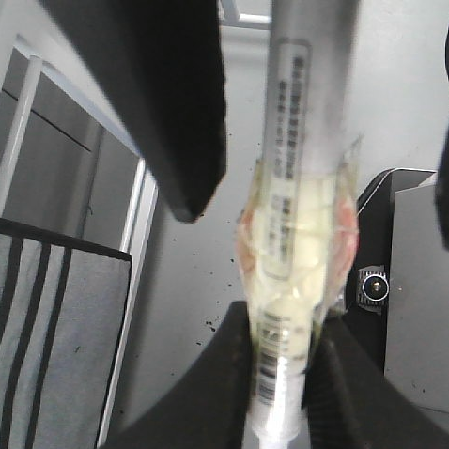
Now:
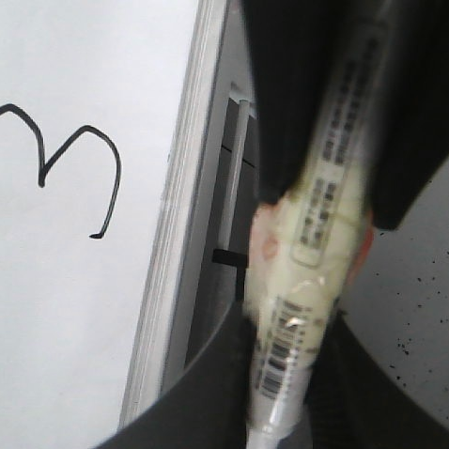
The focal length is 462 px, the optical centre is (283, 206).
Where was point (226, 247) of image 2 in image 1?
[1, 213]
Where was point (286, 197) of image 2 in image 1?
moved
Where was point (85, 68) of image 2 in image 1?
out of view
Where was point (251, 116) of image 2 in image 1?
[44, 73]
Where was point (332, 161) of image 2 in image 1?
moved
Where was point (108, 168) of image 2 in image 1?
out of view
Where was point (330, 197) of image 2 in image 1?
moved
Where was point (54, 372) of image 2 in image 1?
out of view
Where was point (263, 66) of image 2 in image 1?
moved
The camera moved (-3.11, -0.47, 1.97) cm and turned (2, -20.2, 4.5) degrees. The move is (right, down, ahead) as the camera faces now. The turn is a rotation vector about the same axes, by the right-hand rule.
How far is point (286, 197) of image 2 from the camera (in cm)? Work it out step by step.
Match in image 1: it moved, so can't triangulate
Depth ≈ 8.6 cm
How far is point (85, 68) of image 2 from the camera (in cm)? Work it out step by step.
Match in image 1: out of view, so can't triangulate
Depth ≈ 26.2 cm
